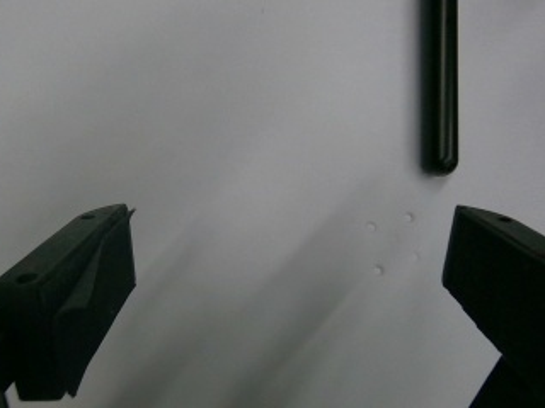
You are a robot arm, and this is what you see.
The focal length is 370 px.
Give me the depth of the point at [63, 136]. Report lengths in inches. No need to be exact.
Roughly 5 in

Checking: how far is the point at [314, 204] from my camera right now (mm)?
Roughly 130 mm

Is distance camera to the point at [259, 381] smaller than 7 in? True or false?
True

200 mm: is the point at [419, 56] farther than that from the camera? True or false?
False

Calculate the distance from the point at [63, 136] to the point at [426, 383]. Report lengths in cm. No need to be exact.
Roughly 15 cm

